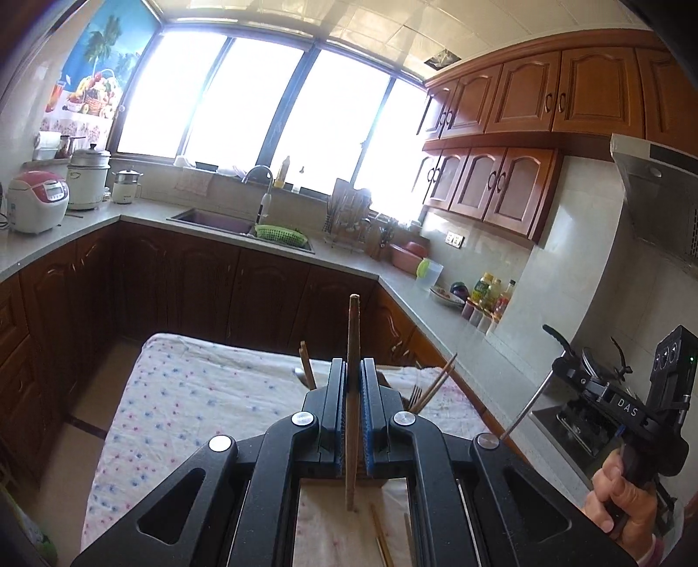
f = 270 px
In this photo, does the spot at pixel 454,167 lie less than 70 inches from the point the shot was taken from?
Yep.

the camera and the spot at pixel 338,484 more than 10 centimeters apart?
Yep.

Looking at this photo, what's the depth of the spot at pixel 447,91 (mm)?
The distance from the camera to the spot at pixel 447,91 is 1326 millimeters.

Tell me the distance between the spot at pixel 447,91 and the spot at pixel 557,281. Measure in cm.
The vector from the spot at pixel 447,91 to the spot at pixel 557,281 has a length of 145.4 centimeters.

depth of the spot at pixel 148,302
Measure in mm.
In this image, the depth of the spot at pixel 148,302 is roughly 1111 millimeters.

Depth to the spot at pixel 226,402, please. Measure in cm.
Looking through the camera, the spot at pixel 226,402 is about 40.3 centimeters away.

